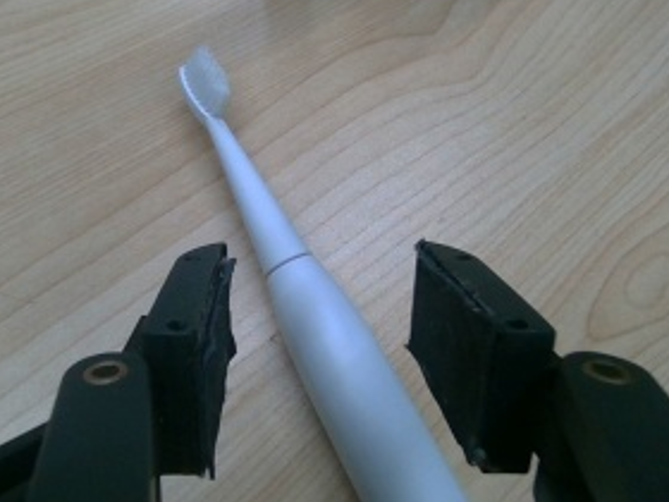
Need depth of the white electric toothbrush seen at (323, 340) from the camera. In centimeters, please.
The image puts the white electric toothbrush seen at (323, 340) at a depth of 14.1 centimeters.
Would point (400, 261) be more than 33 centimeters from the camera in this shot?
no
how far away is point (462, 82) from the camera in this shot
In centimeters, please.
The camera sees point (462, 82) at a depth of 20.4 centimeters.
